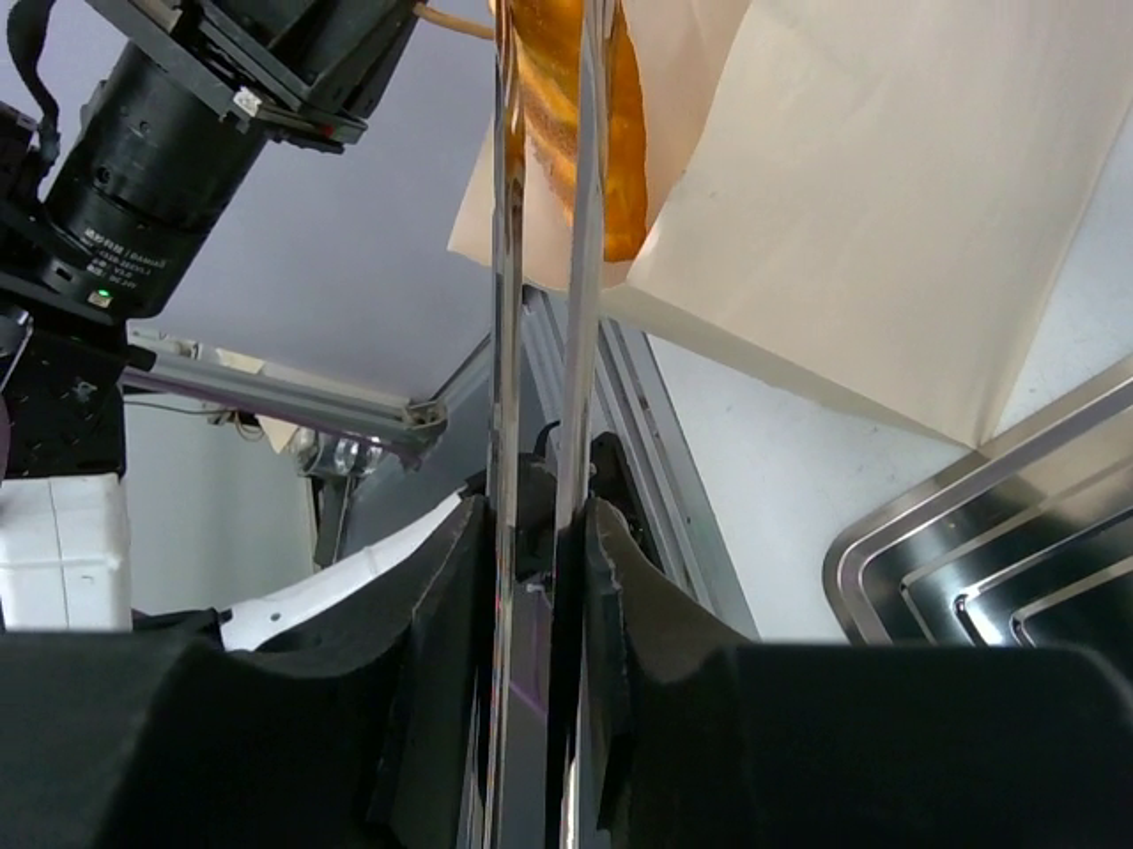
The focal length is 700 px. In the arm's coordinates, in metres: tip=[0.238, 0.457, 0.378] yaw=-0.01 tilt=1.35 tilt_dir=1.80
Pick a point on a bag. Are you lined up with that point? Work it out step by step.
Bag: at (875, 168)
Where the gripper would land, going straight down: (1019, 624)
Offset right in the image ≈ 0.043 m (measured parallel to the ground, though from here the point appears left of the landing spot)
Offset up in the image ≈ 0.142 m
Image right, in the arm's axes = (cos(yaw), sin(yaw)) = (cos(-0.01), sin(-0.01)) = (1.000, -0.010)
Image up, in the arm's axes = (-sin(yaw), cos(yaw)) = (0.010, 1.000)
Move = offset right * image right + offset up * image up = 0.043 * (1.000, -0.010) + 0.142 * (0.010, 1.000) = (0.044, 0.142) m
New position = tip + move = (0.238, 0.457) + (0.044, 0.142) = (0.282, 0.599) m
Distance to move = sqrt(0.044^2 + 0.142^2) = 0.149 m
Lined up (within 0.02 m)? 0.149 >= 0.02, so no
